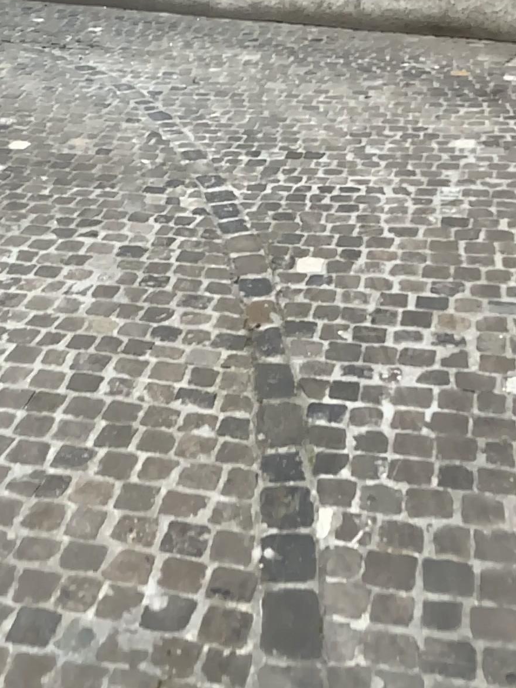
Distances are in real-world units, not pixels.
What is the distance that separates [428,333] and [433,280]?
0.33 meters

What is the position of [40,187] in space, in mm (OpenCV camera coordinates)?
(-913, -656, 3854)

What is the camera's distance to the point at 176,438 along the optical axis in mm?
2402

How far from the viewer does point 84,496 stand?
2209 mm

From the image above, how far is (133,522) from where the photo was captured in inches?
84.0

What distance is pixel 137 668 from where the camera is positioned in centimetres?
180

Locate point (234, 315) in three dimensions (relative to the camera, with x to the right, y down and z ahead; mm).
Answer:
(-74, -91, 2924)

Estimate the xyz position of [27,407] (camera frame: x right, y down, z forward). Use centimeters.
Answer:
(-62, 17, 251)

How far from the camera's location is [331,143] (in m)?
4.27

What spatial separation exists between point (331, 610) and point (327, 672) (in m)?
0.15

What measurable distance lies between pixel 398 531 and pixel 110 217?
1942 millimetres

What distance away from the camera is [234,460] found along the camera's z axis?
2.32 m

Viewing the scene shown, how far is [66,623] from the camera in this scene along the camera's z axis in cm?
189

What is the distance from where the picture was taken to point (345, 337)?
2792mm

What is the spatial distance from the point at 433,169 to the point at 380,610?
8.00ft

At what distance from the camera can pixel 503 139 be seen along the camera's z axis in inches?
166
